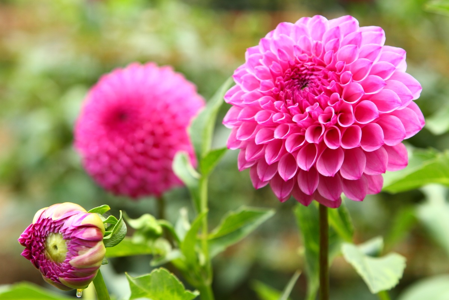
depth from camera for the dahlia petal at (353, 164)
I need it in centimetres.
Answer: Approximately 30.6 centimetres
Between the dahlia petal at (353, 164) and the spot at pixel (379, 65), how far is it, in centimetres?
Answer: Approximately 4.9 centimetres
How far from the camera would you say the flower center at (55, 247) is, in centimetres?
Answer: Approximately 28.8 centimetres
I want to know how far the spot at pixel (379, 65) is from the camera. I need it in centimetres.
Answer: Approximately 31.1 centimetres
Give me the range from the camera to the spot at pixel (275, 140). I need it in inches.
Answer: Approximately 12.5 inches
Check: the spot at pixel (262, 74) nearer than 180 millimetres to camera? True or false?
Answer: False
